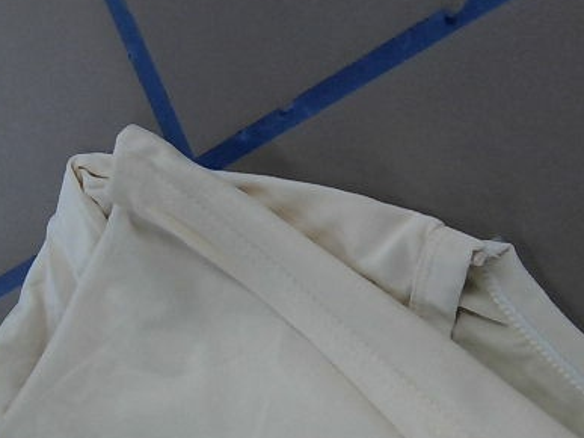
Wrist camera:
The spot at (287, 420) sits 28.2 centimetres from the camera.
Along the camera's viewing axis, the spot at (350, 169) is 27.3 centimetres out.
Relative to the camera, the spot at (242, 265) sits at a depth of 28.0 centimetres.
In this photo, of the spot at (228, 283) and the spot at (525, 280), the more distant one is the spot at (228, 283).
